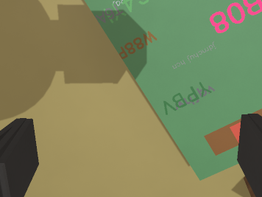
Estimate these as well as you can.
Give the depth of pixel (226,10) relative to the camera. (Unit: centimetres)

Around 19.8 cm.

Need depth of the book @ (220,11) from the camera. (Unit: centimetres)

Around 19.9 cm.

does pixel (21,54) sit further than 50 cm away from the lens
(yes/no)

No.

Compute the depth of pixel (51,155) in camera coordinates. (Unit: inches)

Around 11.2 in.

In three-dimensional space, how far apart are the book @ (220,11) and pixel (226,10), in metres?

Around 0.004 m.

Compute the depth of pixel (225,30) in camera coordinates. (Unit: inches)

Around 8.0 in.

